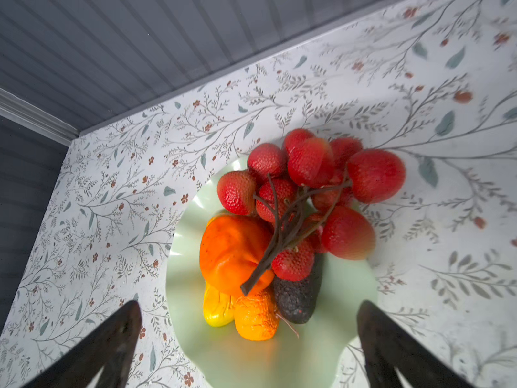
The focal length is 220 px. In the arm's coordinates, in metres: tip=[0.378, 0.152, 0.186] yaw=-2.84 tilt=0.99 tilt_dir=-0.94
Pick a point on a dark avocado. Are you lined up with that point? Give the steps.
Dark avocado: at (298, 295)
Spot straight below the gripper: (311, 304)
Error right in the picture: about -0.009 m
Error up in the picture: about 0.008 m
Picture right, in the arm's axes = (cos(yaw), sin(yaw)) = (cos(-2.84), sin(-2.84)) = (-0.955, -0.297)
Picture up, in the arm's axes = (-sin(yaw), cos(yaw)) = (0.297, -0.955)
Move = error right * picture right + error up * picture up = -0.009 * (-0.955, -0.297) + 0.008 * (0.297, -0.955) = (0.011, -0.005) m
New position = tip + move = (0.378, 0.152) + (0.011, -0.005) = (0.389, 0.147) m
Distance to move = sqrt(0.011^2 + (-0.005)^2) = 0.012 m
Lined up (within 0.02 m)? 0.012 < 0.02, so yes
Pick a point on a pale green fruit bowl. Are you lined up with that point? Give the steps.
Pale green fruit bowl: at (253, 359)
Spot straight below the gripper: (311, 304)
Error right in the picture: about -0.061 m
Error up in the picture: about -0.045 m
Picture right, in the arm's axes = (cos(yaw), sin(yaw)) = (cos(-2.84), sin(-2.84)) = (-0.955, -0.297)
Picture up, in the arm's axes = (-sin(yaw), cos(yaw)) = (0.297, -0.955)
Move = error right * picture right + error up * picture up = -0.061 * (-0.955, -0.297) + (-0.045) * (0.297, -0.955) = (0.045, 0.061) m
New position = tip + move = (0.378, 0.152) + (0.045, 0.061) = (0.423, 0.213) m
Distance to move = sqrt(0.045^2 + 0.061^2) = 0.076 m
Lined up (within 0.02 m)? 0.076 >= 0.02, so no
